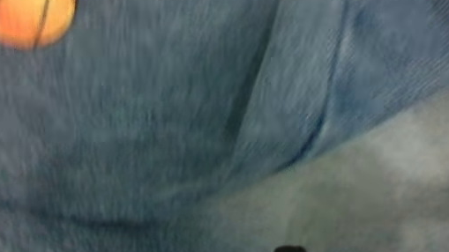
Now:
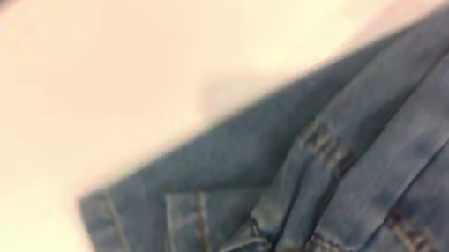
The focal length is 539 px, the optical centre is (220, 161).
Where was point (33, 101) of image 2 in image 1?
out of view
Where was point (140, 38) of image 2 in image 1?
out of view
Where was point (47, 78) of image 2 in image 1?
out of view
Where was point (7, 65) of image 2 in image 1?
out of view
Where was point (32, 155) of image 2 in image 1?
out of view
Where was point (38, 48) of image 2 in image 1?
out of view
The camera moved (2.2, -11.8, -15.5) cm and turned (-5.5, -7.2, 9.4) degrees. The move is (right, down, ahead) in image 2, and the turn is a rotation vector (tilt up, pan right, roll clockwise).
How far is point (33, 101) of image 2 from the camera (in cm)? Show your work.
Same point in image 1: out of view, so can't triangulate
Estimated depth: about 31.0 cm
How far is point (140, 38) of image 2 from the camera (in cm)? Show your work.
Same point in image 1: out of view, so can't triangulate
Estimated depth: about 30.4 cm
